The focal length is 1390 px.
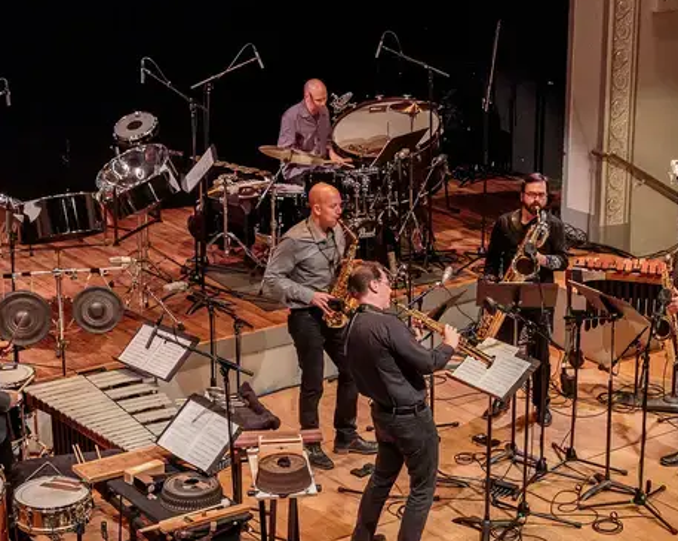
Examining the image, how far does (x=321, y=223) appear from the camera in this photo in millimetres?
7920

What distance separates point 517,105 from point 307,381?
643cm

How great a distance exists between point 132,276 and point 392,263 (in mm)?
1920

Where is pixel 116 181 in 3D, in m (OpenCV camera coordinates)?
(-1.61, -0.64, 10.12)

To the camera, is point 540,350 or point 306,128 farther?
point 306,128

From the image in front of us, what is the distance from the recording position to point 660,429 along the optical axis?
8.88m

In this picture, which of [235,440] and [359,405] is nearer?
[235,440]

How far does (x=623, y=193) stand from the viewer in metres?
11.4

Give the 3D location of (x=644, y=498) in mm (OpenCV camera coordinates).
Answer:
(1711, 1279, 7722)

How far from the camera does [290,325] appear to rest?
8.15 meters

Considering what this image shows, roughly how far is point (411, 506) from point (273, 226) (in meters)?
4.21

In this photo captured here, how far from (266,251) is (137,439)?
145 inches

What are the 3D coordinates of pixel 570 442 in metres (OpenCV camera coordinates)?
(1.43, 1.06, 8.52)

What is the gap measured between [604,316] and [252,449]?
7.65ft

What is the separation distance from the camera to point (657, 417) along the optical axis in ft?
29.8

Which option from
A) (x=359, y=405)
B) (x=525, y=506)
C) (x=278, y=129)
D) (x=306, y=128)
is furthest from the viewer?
(x=278, y=129)

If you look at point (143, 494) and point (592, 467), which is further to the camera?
point (592, 467)

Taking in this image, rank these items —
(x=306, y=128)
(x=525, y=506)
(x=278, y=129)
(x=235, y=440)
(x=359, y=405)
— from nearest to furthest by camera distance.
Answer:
(x=235, y=440), (x=525, y=506), (x=359, y=405), (x=306, y=128), (x=278, y=129)

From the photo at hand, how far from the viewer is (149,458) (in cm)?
650

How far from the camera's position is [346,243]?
8364 millimetres

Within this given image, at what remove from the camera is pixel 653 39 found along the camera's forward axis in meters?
11.1

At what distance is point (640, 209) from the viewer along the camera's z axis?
11544 millimetres

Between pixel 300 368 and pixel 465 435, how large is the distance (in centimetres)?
115
